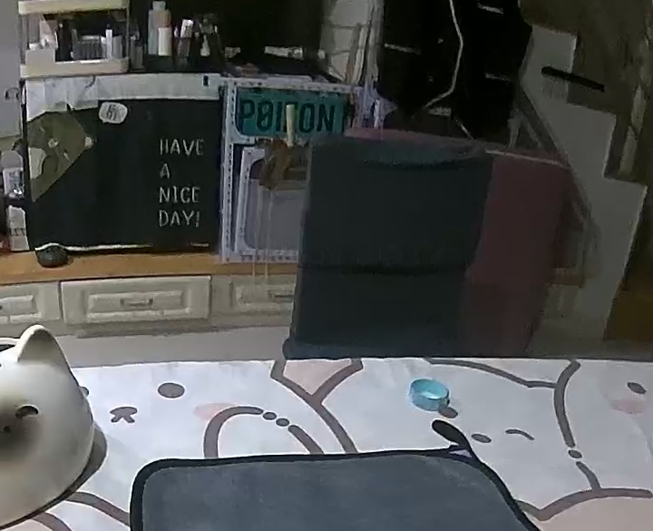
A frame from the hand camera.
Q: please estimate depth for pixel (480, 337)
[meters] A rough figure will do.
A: 2.27 meters from the camera.
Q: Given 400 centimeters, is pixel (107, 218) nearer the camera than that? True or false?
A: True
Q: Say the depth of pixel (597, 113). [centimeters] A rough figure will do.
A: I'd estimate 228 centimeters.
